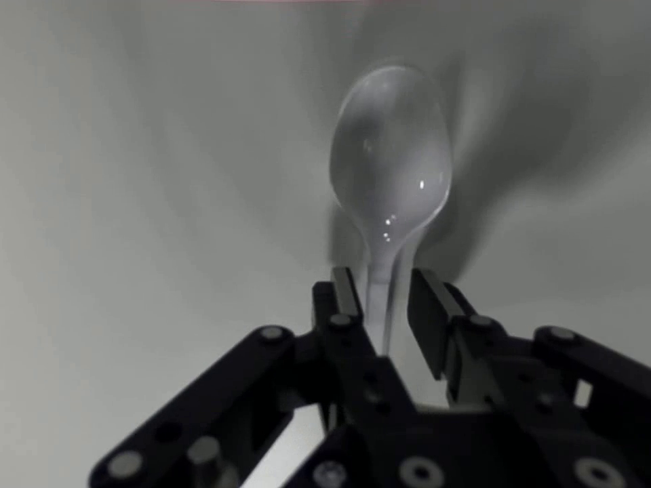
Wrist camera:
<question>Report the depth value at the spot at pixel (403,470). No need to be exact.</question>
<answer>around 7 cm</answer>
<question>What is the true 3D distance from the spot at pixel (272,28) to the spot at pixel (112,120)? No need to be exact.</question>
<answer>around 6 cm</answer>
<question>the spot at pixel (357,114) vs the spot at pixel (85,457), which is further away</question>
<answer>the spot at pixel (85,457)</answer>
<question>What's the distance to the spot at pixel (272,28) from the camera position? No need to be exact.</question>
<answer>around 15 cm</answer>
<question>How far does the spot at pixel (81,426) lie from the point of view of this shot? No need to be exact.</question>
<answer>around 21 cm</answer>
